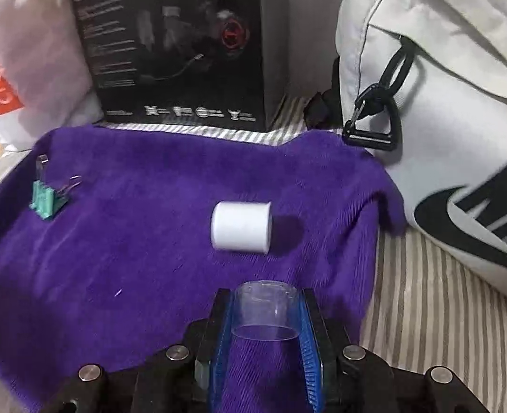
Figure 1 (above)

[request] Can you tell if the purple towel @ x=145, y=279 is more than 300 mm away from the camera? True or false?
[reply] false
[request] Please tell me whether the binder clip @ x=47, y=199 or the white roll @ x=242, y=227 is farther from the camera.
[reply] the binder clip
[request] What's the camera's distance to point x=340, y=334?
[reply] 92 mm
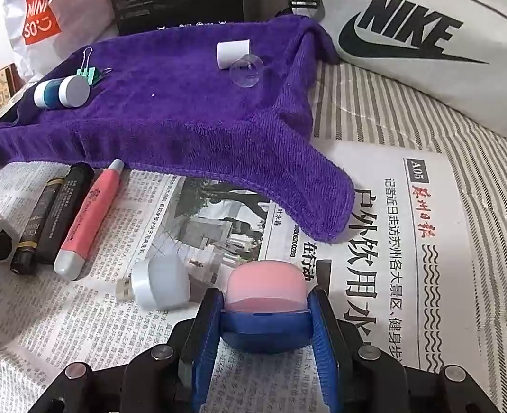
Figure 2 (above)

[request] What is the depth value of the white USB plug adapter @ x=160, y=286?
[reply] 121 mm
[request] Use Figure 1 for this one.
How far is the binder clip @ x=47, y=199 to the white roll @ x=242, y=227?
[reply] 184 mm
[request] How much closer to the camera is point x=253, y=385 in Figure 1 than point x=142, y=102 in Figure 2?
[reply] 123 mm
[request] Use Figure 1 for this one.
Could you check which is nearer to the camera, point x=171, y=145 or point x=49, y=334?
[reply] point x=49, y=334
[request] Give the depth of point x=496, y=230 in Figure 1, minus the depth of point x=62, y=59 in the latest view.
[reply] -244 mm
